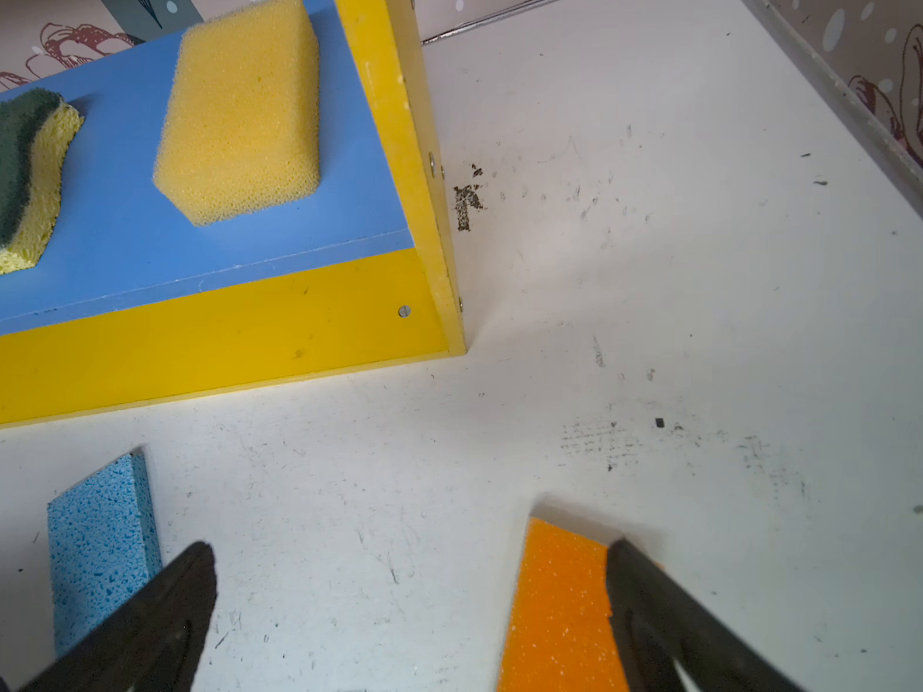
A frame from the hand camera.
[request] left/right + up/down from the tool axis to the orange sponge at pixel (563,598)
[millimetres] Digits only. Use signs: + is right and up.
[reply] [80, -122]
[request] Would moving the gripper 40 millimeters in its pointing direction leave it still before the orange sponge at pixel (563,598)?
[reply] Yep
